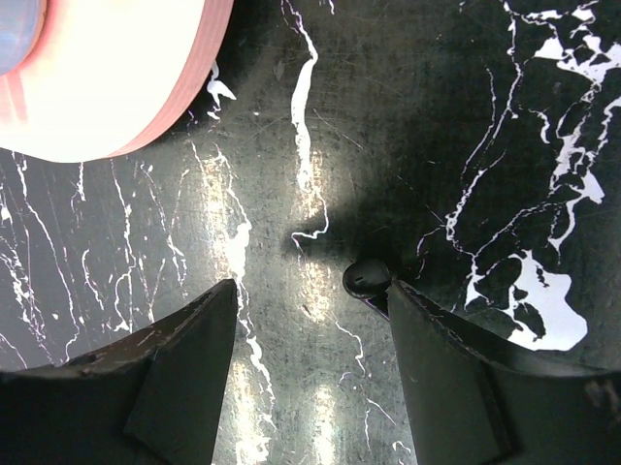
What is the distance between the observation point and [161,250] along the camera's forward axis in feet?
0.642

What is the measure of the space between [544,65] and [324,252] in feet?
0.322

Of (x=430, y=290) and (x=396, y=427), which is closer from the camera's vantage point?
(x=430, y=290)

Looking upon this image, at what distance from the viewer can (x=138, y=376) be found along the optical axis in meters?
0.067

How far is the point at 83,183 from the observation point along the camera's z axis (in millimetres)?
202

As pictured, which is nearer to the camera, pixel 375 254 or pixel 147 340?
pixel 147 340

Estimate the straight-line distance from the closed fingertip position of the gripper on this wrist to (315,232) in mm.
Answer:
23

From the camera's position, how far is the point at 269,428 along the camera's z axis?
0.687 ft

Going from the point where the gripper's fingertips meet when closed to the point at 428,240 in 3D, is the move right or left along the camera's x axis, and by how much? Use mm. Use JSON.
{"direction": "right", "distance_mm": 44}

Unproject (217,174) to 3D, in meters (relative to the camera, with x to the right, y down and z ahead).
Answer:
(-0.042, -0.027, 0.167)

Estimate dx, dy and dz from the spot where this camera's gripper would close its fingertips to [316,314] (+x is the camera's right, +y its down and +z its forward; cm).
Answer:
(0.3, 1.6, 2.2)

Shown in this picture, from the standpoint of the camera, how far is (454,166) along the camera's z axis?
0.128 m

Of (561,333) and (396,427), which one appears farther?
(396,427)

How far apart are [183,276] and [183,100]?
0.093 m

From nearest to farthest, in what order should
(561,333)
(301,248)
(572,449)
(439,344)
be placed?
(572,449) → (439,344) → (561,333) → (301,248)

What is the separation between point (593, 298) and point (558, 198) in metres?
0.037

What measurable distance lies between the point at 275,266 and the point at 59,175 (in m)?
0.137

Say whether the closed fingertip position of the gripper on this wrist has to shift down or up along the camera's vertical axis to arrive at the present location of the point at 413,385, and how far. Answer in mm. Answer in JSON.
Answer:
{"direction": "down", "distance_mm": 23}

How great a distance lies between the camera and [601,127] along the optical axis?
109 millimetres

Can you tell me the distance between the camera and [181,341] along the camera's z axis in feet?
0.289

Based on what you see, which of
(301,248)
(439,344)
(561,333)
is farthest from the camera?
(301,248)

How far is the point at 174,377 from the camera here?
83mm

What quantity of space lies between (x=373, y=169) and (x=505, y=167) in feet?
0.144

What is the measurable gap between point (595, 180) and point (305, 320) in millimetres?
122

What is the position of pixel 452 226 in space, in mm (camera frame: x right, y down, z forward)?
(49, -4, 135)

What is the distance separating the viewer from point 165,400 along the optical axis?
79 mm

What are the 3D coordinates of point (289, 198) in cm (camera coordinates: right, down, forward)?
(-1.0, -1.6, 15.7)
